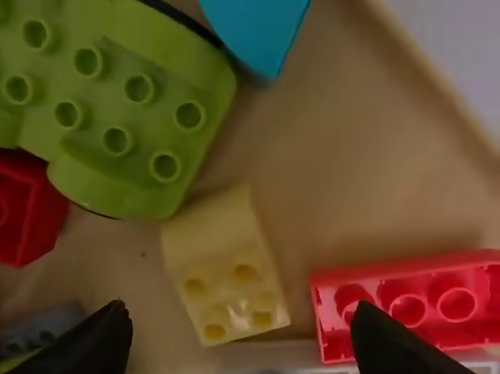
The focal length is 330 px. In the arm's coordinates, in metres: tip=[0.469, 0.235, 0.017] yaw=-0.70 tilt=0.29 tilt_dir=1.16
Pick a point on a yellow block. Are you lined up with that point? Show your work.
Yellow block: pixel (226, 269)
Spot straight below the gripper: (243, 293)
Gap right in the picture ≈ -0.006 m
Gap up in the picture ≈ 0.008 m
Picture right, in the arm's axes = (cos(yaw), sin(yaw)) = (cos(-0.70), sin(-0.70)) = (0.765, -0.644)
Picture up, in the arm's axes = (-sin(yaw), cos(yaw)) = (0.644, 0.765)
Move = gap right * picture right + gap up * picture up = -0.006 * (0.765, -0.644) + 0.008 * (0.644, 0.765) = (0.001, 0.010) m
New position = tip + move = (0.469, 0.235) + (0.001, 0.010) = (0.470, 0.245) m
Distance to move = sqrt(0.001^2 + 0.010^2) = 0.010 m
Lined up (within 0.02 m)? 0.010 < 0.02, so yes
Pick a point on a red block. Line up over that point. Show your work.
Red block: pixel (407, 302)
Spot straight below the gripper: (243, 293)
Gap right in the picture ≈ 0.056 m
Gap up in the picture ≈ -0.004 m
Picture right, in the arm's axes = (cos(yaw), sin(yaw)) = (cos(-0.70), sin(-0.70)) = (0.765, -0.644)
Picture up, in the arm's axes = (-sin(yaw), cos(yaw)) = (0.644, 0.765)
Move = gap right * picture right + gap up * picture up = 0.056 * (0.765, -0.644) + (-0.004) * (0.644, 0.765) = (0.040, -0.039) m
New position = tip + move = (0.469, 0.235) + (0.040, -0.039) = (0.509, 0.196) m
Distance to move = sqrt(0.040^2 + (-0.039)^2) = 0.056 m
Lined up to begin with (within 0.02 m)? 0.056 >= 0.02, so no
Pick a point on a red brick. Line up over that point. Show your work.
Red brick: pixel (6, 205)
Spot straight below the gripper: (243, 293)
Gap right in the picture ≈ -0.074 m
Gap up in the picture ≈ 0.030 m
Picture right, in the arm's axes = (cos(yaw), sin(yaw)) = (cos(-0.70), sin(-0.70)) = (0.765, -0.644)
Picture up, in the arm's axes = (-sin(yaw), cos(yaw)) = (0.644, 0.765)
Move = gap right * picture right + gap up * picture up = -0.074 * (0.765, -0.644) + 0.030 * (0.644, 0.765) = (-0.037, 0.071) m
New position = tip + move = (0.469, 0.235) + (-0.037, 0.071) = (0.432, 0.306) m
Distance to move = sqrt((-0.037)^2 + 0.071^2) = 0.080 m
Lined up to begin with (within 0.02 m)? 0.080 >= 0.02, so no
